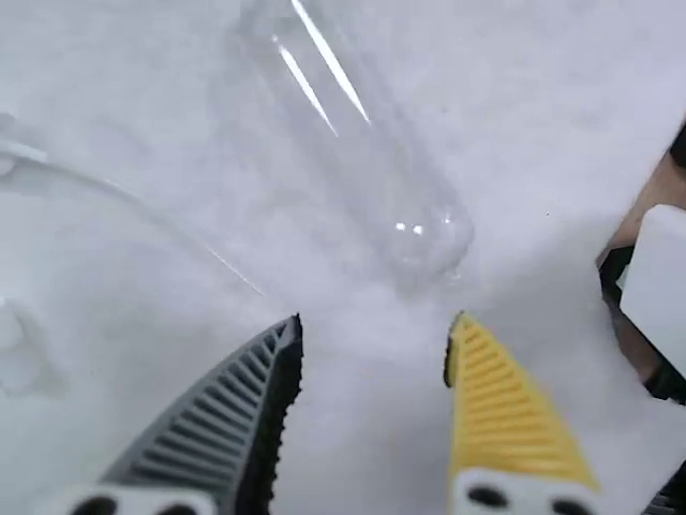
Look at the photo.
Could you check which is nearer to the camera, pixel (586, 347) or pixel (451, 54)?
Pixel (451, 54).
Depth ordering question: pixel (634, 186) in front of pixel (8, 339) relative to the camera?
Yes.
Give me the range from the camera to pixel (333, 310). Report lengths in meters.
0.211 m.
